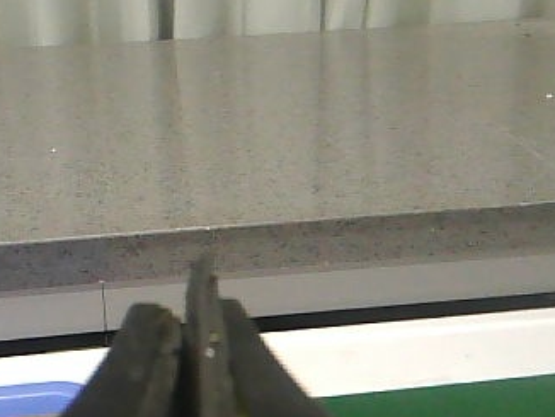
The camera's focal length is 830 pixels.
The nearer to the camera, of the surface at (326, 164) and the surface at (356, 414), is the surface at (356, 414).
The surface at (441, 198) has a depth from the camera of 0.652 m.
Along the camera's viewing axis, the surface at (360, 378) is 0.607 m out.
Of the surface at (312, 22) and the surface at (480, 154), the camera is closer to the surface at (480, 154).
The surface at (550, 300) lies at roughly 0.702 m from the camera.
